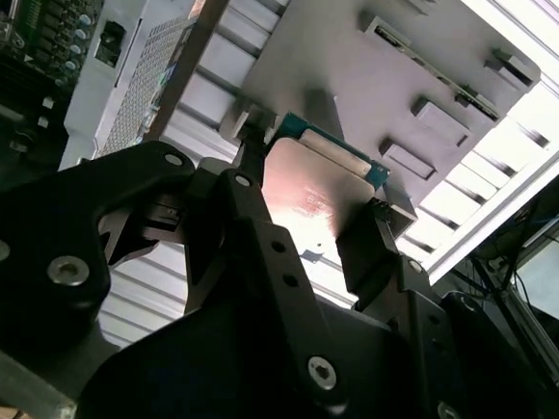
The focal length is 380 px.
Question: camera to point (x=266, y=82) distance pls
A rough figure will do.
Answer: 34 cm

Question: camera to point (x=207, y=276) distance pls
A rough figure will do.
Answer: 10 cm

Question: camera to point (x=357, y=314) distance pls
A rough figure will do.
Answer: 9 cm

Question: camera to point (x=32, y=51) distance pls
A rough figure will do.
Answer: 32 cm

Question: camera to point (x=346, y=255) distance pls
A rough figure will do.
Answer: 15 cm

